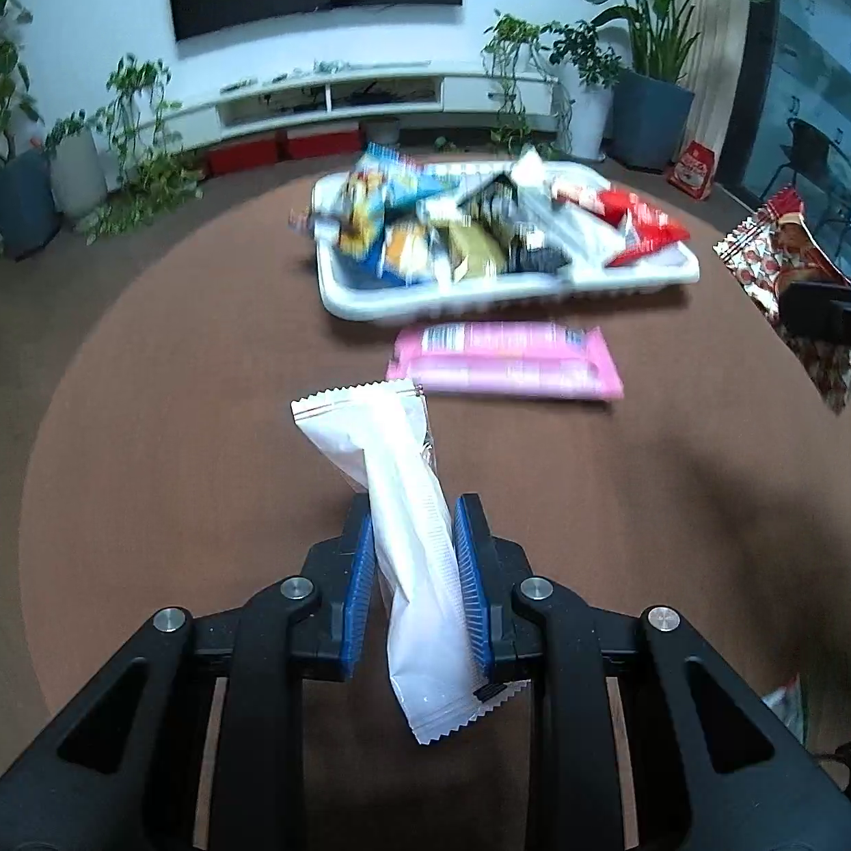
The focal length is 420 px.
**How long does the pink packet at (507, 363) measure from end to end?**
13.0 centimetres

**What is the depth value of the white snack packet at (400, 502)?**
11.9 centimetres

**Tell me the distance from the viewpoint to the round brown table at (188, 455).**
21.0 centimetres

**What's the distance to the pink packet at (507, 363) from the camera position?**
23.0 centimetres

